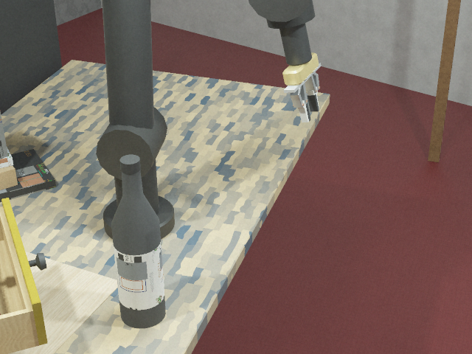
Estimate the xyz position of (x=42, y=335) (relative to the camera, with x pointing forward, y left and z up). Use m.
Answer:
(1.158, 0.271, -0.223)

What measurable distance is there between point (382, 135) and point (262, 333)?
1.485m

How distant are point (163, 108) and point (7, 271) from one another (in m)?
0.850

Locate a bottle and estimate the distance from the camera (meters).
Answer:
(138, 252), 1.288 meters

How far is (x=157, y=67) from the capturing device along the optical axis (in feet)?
14.952

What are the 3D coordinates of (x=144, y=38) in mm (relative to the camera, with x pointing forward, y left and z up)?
(1397, 155, 234)

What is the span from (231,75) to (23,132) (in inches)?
101.14

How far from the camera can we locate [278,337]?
2675mm

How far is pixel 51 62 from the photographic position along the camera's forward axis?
7.632 ft

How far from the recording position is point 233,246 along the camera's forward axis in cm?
156.3

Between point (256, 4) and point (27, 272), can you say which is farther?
point (256, 4)

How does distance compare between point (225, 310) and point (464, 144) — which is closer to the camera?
point (225, 310)

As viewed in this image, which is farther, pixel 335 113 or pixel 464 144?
pixel 335 113

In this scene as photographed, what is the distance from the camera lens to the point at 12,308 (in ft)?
4.042

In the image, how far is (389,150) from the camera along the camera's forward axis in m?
3.726

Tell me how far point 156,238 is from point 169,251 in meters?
0.255

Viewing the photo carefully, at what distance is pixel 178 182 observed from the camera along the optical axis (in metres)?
1.765

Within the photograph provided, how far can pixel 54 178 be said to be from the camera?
1.745 meters
